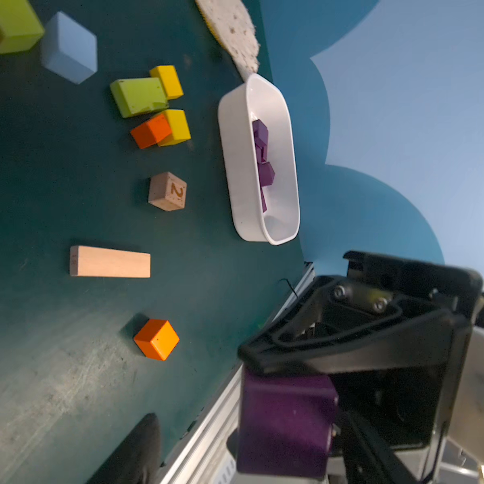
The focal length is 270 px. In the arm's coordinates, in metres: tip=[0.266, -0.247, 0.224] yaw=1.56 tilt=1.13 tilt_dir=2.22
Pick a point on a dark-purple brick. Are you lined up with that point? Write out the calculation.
Dark-purple brick: at (286, 422)
Where the gripper would land, going straight down: (251, 417)
Gap right in the picture ~ 0.003 m
Gap up in the picture ~ -0.001 m
Picture right, in the arm's axes = (cos(yaw), sin(yaw)) = (cos(1.56), sin(1.56)) = (0.011, 1.000)
Picture up, in the arm's axes = (-sin(yaw), cos(yaw)) = (-1.000, 0.011)
Move = gap right * picture right + gap up * picture up = 0.003 * (0.011, 1.000) + (-0.001) * (-1.000, 0.011) = (0.001, 0.003) m
Goal = tip + move = (0.266, -0.247) + (0.001, 0.003) = (0.267, -0.244) m
Length of the move = sqrt(0.001**2 + 0.003**2) = 0.003 m
Lined up (within 0.02 m)? 0.003 < 0.02, so yes
